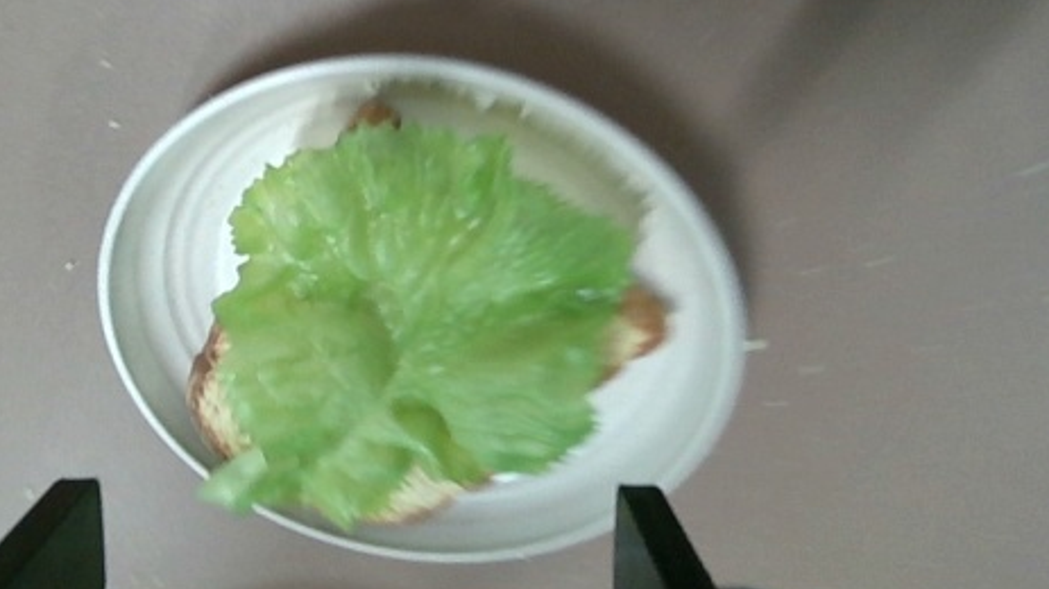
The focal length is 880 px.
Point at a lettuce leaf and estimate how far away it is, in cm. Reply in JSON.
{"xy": [418, 311], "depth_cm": 23.5}
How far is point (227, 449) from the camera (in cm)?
31.2
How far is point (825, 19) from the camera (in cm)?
23.2
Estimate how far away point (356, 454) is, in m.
0.253
